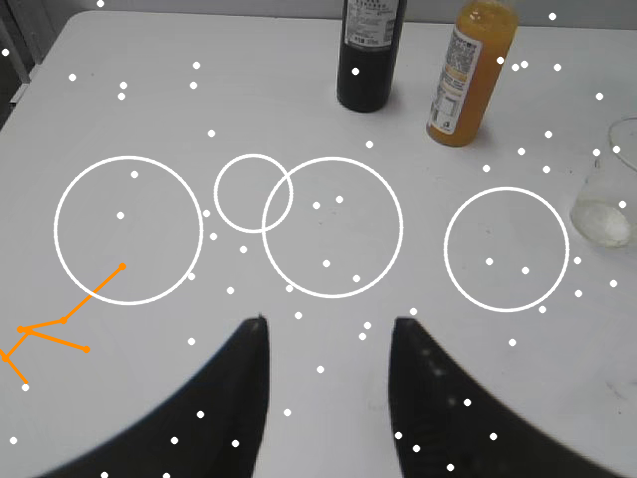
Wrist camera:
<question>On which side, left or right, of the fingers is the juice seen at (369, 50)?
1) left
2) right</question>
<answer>2) right</answer>
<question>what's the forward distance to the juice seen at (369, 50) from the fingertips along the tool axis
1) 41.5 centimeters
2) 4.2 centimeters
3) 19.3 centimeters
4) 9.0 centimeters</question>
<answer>1) 41.5 centimeters</answer>
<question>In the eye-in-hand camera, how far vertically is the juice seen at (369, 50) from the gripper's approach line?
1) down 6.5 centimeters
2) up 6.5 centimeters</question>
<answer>2) up 6.5 centimeters</answer>
